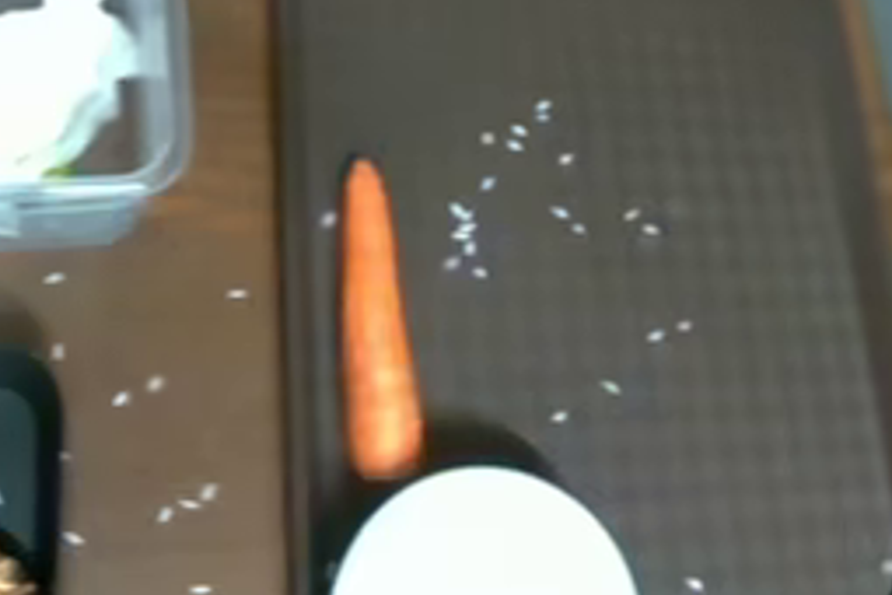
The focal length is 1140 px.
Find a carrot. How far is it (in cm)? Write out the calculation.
Pixel: (376, 337)
Edges: (355, 163), (390, 476)
Size in pixels = √((390 − 355)² + (476 − 163)²) = 315 px
Physical size ≈ 13.4 cm
Depth = focal length × physical size ÷ size in pixels = 1140 × 13.4 ÷ 315 = 48.5 cm
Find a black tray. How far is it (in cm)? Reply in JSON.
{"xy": [484, 1], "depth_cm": 55.3}
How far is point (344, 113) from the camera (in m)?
0.518
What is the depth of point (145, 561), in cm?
44.1
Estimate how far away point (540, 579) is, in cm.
44.3
